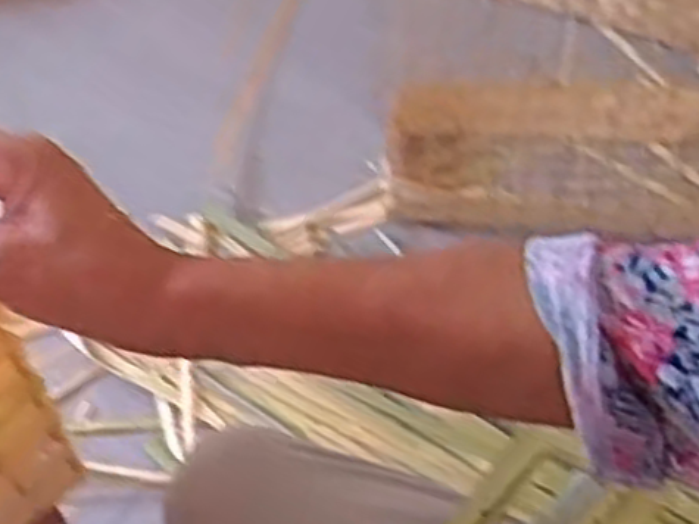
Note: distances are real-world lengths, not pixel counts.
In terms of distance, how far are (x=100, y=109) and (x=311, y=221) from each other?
1.332 ft

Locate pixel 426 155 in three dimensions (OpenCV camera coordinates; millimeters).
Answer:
(100, -139, 1295)

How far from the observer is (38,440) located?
558mm

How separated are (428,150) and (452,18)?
297mm

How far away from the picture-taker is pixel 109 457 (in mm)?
1020

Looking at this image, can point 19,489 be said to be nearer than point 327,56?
Yes

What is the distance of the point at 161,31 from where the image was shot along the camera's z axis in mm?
1484

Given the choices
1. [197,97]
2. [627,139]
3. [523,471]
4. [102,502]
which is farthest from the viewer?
[197,97]

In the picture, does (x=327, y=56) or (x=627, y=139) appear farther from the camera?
(x=327, y=56)

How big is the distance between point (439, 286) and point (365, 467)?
211mm

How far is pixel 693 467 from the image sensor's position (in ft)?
1.231

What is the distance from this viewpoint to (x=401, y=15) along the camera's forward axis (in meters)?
1.541

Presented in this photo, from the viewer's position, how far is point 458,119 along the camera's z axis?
1340 mm

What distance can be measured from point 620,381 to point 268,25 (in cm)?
125.4

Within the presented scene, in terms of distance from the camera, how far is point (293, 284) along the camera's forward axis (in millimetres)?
389

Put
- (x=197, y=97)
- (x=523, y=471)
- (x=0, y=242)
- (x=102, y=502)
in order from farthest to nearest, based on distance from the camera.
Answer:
(x=197, y=97), (x=102, y=502), (x=523, y=471), (x=0, y=242)

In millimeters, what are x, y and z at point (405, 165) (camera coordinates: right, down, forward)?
(72, -123, 1269)

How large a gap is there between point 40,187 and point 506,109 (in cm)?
100.7

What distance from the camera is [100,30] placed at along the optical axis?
4.848ft

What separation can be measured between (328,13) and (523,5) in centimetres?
29.8

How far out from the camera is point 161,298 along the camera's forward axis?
0.390 meters

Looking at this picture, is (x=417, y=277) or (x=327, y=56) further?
(x=327, y=56)

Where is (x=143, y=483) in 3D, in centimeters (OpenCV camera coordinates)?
(-21.5, 23.1, 103.2)
